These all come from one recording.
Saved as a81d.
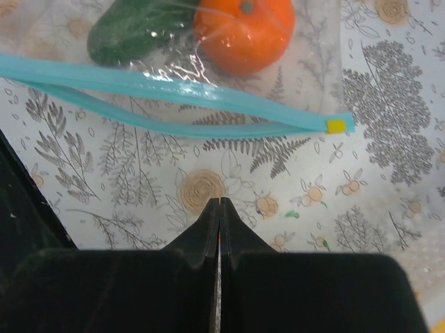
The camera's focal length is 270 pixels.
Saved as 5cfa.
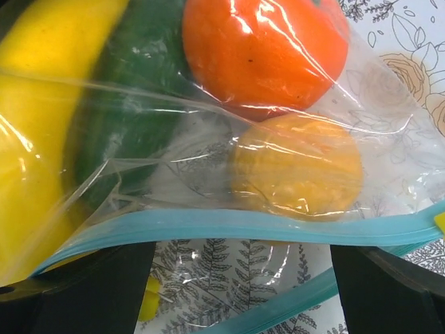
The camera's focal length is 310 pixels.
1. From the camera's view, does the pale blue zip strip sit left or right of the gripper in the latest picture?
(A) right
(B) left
(B) left
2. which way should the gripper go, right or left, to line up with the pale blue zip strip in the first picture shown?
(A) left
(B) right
(A) left
